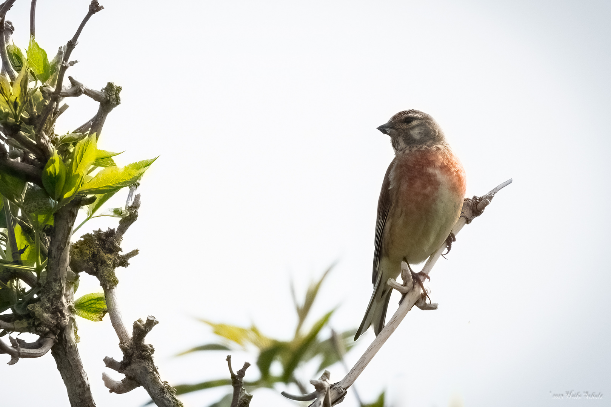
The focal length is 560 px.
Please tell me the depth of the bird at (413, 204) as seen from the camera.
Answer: Around 304 mm
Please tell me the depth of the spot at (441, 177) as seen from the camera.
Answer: Around 301 mm
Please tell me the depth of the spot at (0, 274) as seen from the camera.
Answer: Around 171 mm
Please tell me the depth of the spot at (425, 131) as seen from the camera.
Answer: Around 341 mm
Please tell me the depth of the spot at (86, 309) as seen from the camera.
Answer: Around 188 mm
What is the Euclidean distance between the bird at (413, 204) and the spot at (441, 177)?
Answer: Around 21 mm
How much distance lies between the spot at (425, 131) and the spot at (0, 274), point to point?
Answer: Around 246 mm
